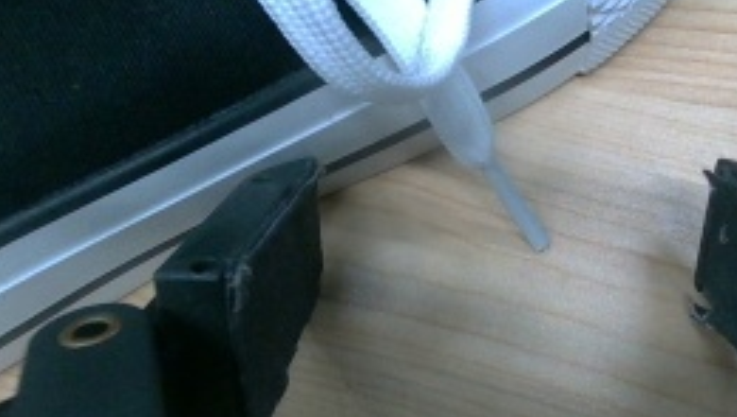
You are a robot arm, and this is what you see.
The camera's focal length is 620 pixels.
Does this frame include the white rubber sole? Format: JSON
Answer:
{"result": true}
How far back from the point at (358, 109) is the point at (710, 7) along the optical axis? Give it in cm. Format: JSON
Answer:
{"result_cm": 2.1}
